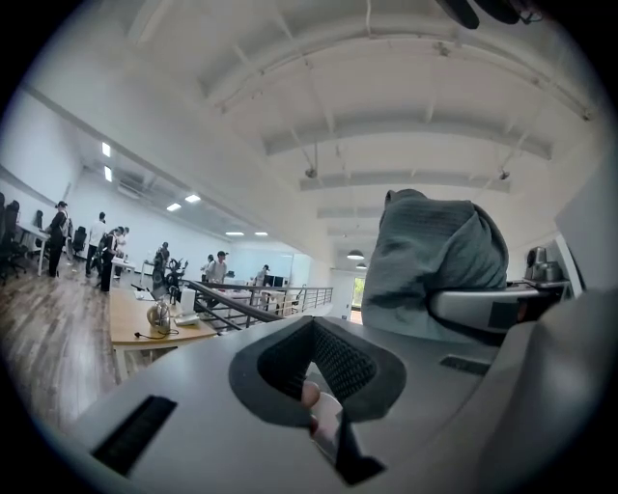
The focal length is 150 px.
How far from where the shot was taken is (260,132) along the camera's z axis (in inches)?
83.61

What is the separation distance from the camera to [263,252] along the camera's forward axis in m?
5.67

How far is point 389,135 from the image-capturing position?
169.0cm

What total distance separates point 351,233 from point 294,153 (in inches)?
155.63

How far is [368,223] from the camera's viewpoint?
495.9 cm

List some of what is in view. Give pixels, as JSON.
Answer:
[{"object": "garment", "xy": [435, 252]}]

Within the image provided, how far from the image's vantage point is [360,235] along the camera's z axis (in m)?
5.64

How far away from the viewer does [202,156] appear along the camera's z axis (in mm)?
1481

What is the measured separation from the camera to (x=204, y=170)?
155.1 cm

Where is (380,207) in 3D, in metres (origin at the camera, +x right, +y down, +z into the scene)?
(2.207, -1.181, 4.275)

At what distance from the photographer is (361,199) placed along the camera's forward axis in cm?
399.8

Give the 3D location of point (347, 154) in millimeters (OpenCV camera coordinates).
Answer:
(721, -1816, 2602)

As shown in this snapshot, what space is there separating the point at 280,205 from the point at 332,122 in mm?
2000

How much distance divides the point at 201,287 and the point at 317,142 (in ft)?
8.73

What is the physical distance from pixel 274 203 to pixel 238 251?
13.346 ft

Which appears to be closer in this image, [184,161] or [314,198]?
[184,161]

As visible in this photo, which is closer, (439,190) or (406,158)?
(406,158)

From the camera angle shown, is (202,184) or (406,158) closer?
(202,184)
